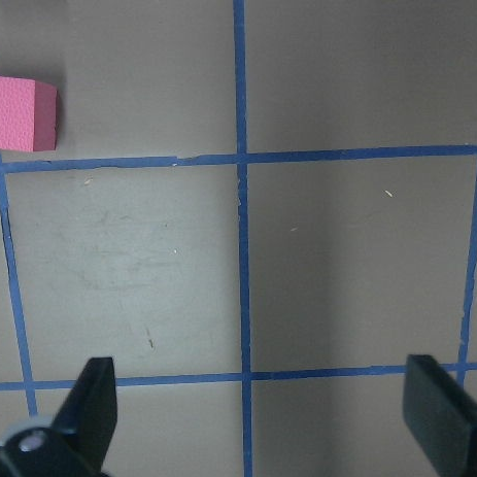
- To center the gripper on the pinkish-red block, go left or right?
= left
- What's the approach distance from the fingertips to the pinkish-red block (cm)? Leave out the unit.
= 26.7
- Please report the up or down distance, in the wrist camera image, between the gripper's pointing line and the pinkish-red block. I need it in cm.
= 9.7 up
